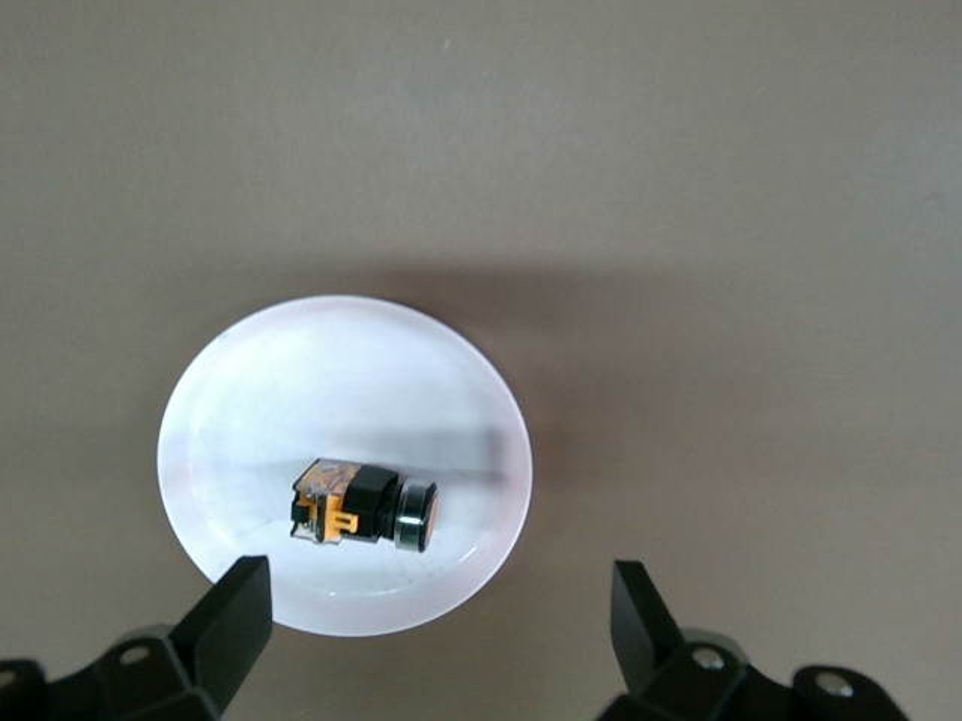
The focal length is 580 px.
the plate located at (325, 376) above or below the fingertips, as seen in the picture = above
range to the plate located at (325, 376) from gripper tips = 6.1 inches
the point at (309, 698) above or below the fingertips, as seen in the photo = below
